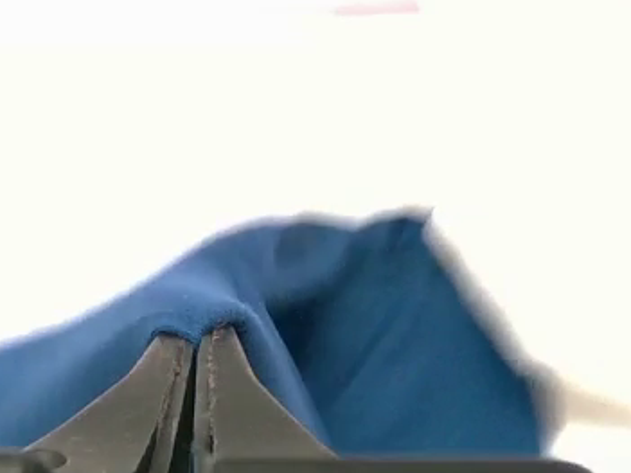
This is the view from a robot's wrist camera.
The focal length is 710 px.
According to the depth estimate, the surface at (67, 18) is 58 cm from the camera.
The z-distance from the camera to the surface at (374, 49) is 64 cm.
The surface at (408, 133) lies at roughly 59 cm from the camera.
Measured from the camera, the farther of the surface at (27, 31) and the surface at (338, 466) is the surface at (27, 31).
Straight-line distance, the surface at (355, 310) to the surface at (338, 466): 40 cm.
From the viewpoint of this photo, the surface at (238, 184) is 56 cm away.
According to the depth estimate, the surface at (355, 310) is 43 cm from the camera.
